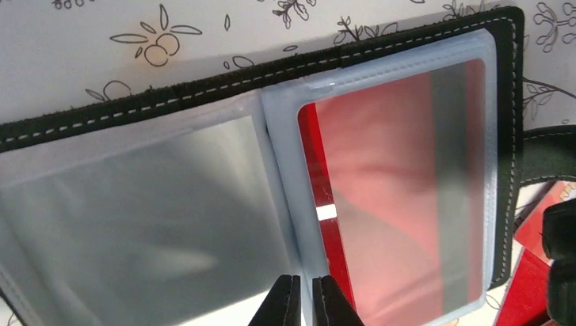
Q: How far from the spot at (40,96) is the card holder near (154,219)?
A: 38 millimetres
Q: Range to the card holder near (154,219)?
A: 88 millimetres
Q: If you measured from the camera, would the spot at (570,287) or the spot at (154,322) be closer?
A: the spot at (570,287)
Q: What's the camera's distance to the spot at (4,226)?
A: 82 millimetres
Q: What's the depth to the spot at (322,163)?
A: 87 millimetres
